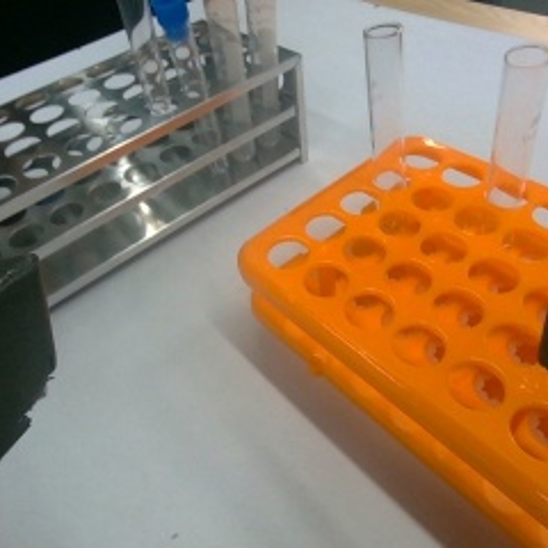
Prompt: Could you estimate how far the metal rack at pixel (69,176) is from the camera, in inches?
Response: Close to 9.2 inches.

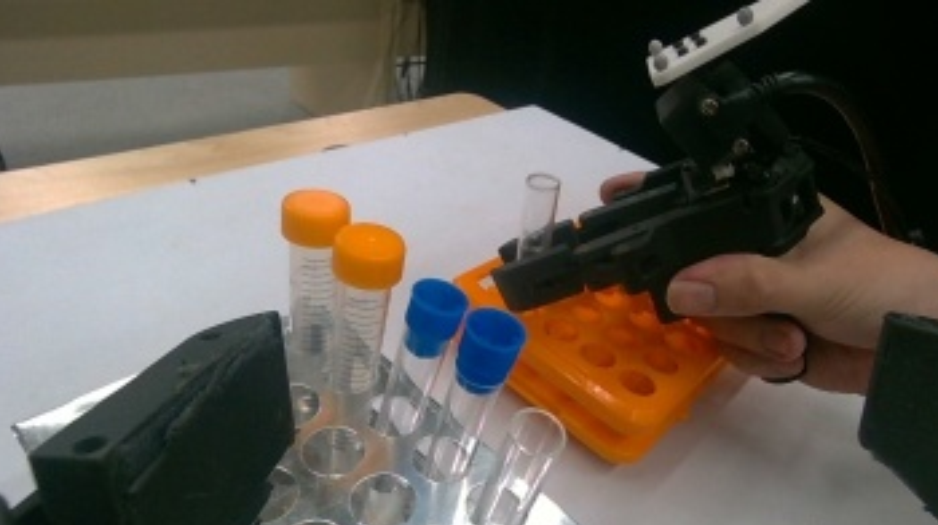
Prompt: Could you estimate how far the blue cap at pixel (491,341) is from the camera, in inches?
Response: Close to 5.9 inches.

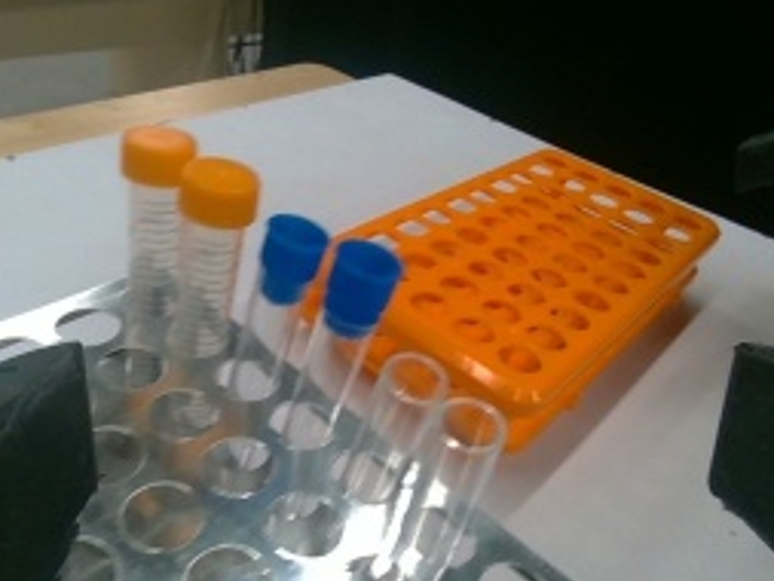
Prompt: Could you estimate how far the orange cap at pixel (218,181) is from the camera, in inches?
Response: Close to 6.6 inches.

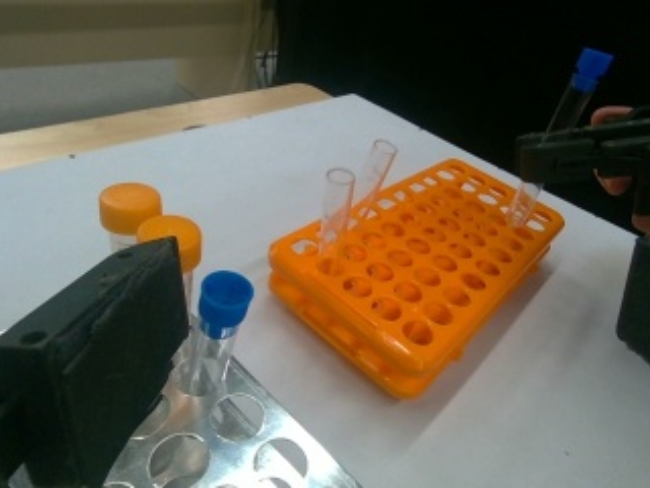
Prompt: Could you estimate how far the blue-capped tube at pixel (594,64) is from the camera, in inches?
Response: Close to 9.5 inches.

